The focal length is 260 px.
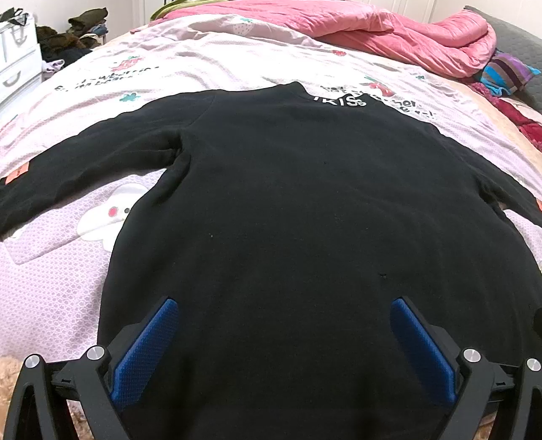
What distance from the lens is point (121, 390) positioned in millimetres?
57

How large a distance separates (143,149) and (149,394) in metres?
0.21

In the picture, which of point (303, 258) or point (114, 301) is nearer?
point (114, 301)

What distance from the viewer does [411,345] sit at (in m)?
0.08

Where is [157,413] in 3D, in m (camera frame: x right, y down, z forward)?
(-0.063, 0.104, 0.102)

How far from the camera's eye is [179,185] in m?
0.20

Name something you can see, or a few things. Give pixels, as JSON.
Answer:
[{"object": "bed", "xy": [30, 281]}]

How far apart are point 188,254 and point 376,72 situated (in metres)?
0.66

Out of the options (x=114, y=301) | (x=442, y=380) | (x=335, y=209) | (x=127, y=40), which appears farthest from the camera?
(x=127, y=40)

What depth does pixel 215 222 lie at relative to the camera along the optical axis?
0.18 meters

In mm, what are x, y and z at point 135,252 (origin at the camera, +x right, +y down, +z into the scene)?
(-89, 21, 153)

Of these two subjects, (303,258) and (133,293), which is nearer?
(133,293)

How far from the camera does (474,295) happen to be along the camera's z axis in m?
0.16

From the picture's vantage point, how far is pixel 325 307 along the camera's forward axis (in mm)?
152

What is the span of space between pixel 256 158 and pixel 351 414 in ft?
0.72

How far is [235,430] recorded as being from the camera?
0.10 m

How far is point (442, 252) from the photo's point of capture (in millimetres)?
191

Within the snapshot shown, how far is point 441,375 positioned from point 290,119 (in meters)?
0.30
